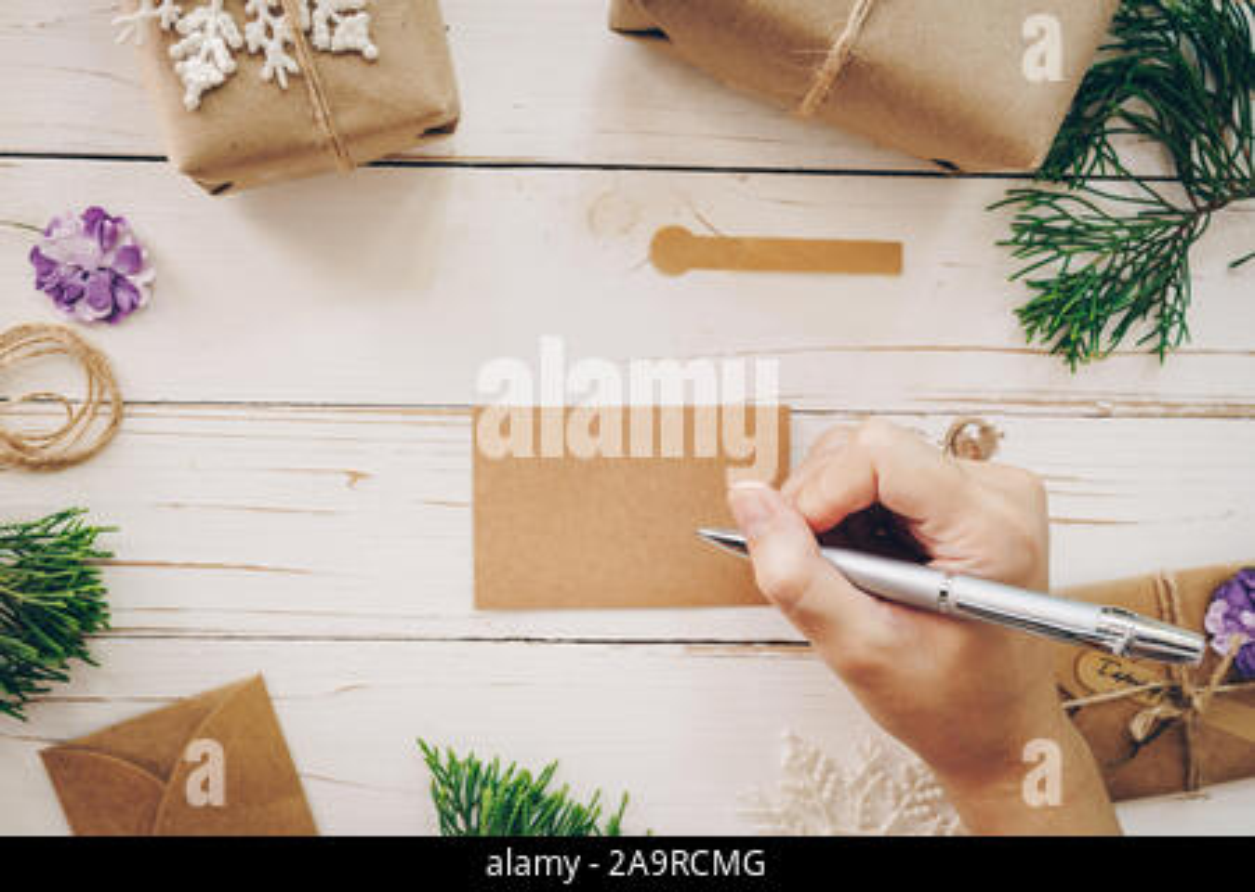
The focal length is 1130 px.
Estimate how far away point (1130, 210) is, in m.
0.36
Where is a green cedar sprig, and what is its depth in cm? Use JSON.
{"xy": [508, 801], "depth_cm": 34.4}
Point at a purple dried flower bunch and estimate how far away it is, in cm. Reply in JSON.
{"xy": [93, 266], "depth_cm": 34.4}
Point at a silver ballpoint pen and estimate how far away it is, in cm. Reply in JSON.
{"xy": [1005, 603], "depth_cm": 28.3}
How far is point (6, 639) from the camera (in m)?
0.33
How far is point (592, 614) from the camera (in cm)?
35.9
